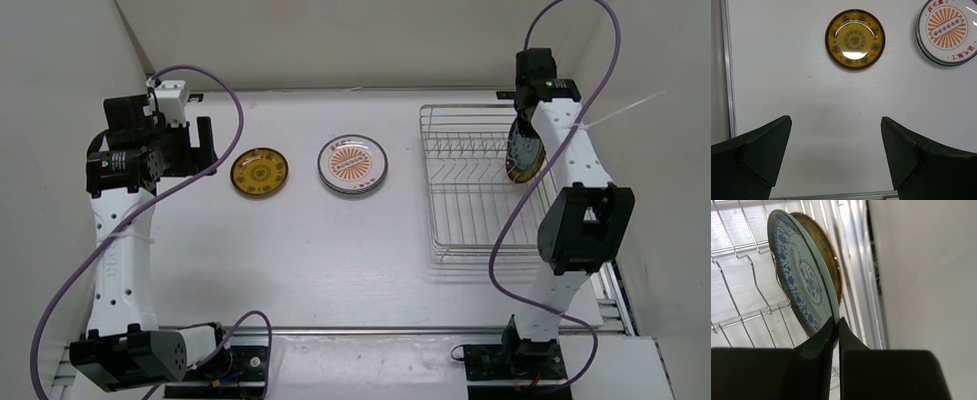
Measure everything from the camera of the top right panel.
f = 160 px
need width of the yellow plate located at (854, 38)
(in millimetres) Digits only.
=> 150
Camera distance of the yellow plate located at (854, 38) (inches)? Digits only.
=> 16.3
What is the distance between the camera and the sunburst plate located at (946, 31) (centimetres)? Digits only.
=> 41.1
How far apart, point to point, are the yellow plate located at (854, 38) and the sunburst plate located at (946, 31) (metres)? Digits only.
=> 0.233
